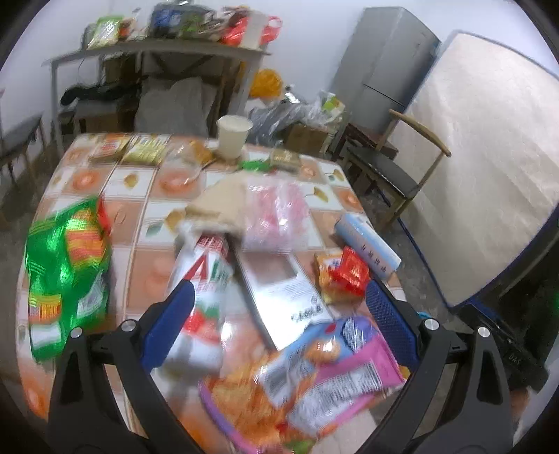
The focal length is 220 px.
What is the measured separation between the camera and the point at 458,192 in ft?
3.411

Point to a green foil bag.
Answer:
(66, 265)

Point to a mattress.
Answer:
(489, 167)

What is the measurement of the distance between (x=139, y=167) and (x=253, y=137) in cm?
103.3

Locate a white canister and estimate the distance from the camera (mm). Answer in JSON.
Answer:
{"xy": [206, 286], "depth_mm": 183}

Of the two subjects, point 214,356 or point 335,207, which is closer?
point 214,356

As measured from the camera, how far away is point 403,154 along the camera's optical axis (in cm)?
150.5

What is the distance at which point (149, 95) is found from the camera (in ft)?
3.061

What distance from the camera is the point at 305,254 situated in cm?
33.8

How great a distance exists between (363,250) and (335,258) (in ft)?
0.180

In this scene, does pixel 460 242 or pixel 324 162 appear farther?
pixel 460 242

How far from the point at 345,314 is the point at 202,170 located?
37.0 cm

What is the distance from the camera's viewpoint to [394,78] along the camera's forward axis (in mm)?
1347

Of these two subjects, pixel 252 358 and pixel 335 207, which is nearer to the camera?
pixel 252 358

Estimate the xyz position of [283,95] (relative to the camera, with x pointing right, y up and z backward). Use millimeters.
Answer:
(22, 1149, -1700)

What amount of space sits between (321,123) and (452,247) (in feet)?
4.441

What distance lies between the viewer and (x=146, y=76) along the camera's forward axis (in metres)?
1.174

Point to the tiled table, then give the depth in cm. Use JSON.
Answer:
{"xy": [147, 216], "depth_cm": 28.6}

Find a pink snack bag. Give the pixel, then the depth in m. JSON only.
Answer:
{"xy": [332, 377], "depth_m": 0.186}

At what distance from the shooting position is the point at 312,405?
0.530 feet

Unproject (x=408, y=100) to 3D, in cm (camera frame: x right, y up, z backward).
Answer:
(114.9, 109.9, -144.5)

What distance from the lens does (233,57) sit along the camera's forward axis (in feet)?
2.176

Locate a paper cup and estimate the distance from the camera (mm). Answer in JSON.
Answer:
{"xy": [232, 136], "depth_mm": 413}
